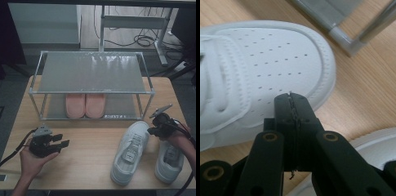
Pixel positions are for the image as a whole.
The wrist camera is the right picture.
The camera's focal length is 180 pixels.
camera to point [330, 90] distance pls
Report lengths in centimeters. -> 12.4 cm or so.
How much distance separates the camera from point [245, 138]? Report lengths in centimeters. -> About 10.7 cm from the camera.
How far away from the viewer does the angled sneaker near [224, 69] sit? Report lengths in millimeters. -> 104 mm.
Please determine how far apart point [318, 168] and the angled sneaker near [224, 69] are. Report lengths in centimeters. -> Best guess: 7.7 cm.
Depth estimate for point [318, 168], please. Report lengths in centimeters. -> Roughly 7.2 cm from the viewpoint.
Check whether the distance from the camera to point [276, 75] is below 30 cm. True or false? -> true
